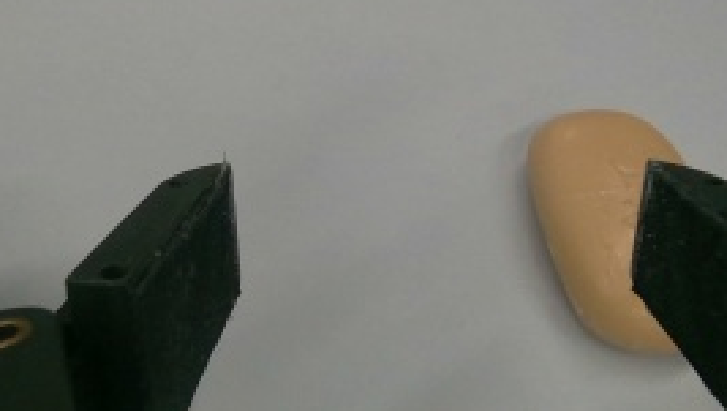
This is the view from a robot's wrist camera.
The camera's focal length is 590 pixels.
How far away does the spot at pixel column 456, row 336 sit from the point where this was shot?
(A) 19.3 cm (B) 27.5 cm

A

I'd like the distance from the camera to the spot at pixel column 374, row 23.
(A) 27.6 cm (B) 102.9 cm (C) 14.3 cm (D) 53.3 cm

A

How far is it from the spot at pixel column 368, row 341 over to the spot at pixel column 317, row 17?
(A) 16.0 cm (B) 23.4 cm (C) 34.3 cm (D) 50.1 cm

A

